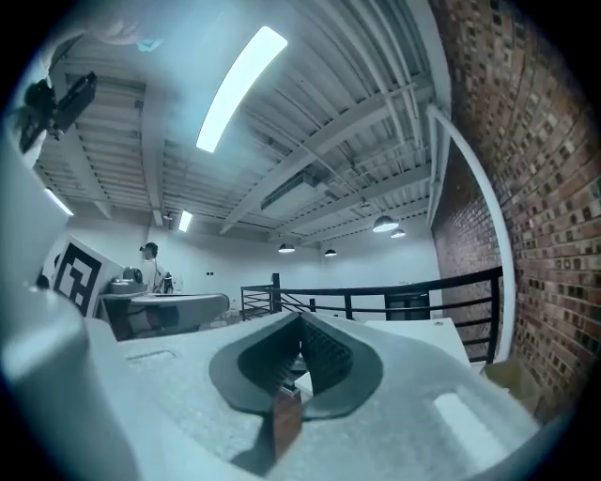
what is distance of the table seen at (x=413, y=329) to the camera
Its depth is about 0.66 m.
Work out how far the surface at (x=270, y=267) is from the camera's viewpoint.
Estimated at 5.35 m.
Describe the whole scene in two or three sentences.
A wide, round fisheye view shows a gripper with dark fingers in the foreground, inside a large room with exposed ceiling beams and hanging lamps. A dark railing runs across the middle. A person in a dark cap is in the background on the left, near a black-and-white square marker.
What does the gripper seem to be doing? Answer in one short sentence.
It seems to be gripping or reaching for a small reddish-brown piece between its dark fingers.
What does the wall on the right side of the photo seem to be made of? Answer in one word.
Brick
